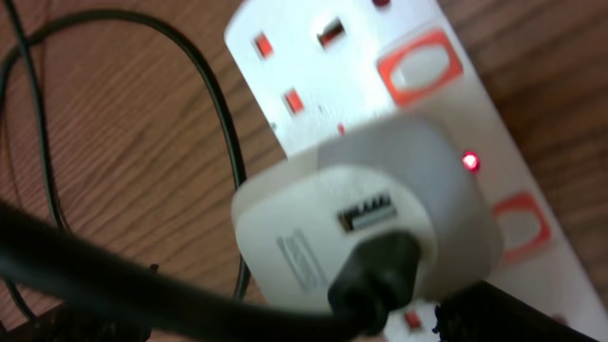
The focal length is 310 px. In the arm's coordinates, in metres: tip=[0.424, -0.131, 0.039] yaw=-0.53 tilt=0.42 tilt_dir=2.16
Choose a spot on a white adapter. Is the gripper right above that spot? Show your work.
White adapter: pixel (383, 180)
Going straight down, the gripper lands at: (300, 283)
Gap right in the image ≈ 0.024 m
Gap up in the image ≈ 0.038 m
Image right, in the arm's axes = (cos(yaw), sin(yaw)) = (cos(-0.53), sin(-0.53)) = (0.863, -0.506)
Image up, in the arm's axes = (-sin(yaw), cos(yaw)) = (0.506, 0.863)
Move = gap right × image right + gap up × image up = 0.024 × (0.863, -0.506) + 0.038 × (0.506, 0.863) = (0.040, 0.021) m
Goal = tip + move = (0.424, -0.131) + (0.040, 0.021) = (0.464, -0.110) m
Distance to move = √(0.040² + 0.021²) = 0.045 m
Lined up (within 0.02 m)? 0.045 ≥ 0.02, so no
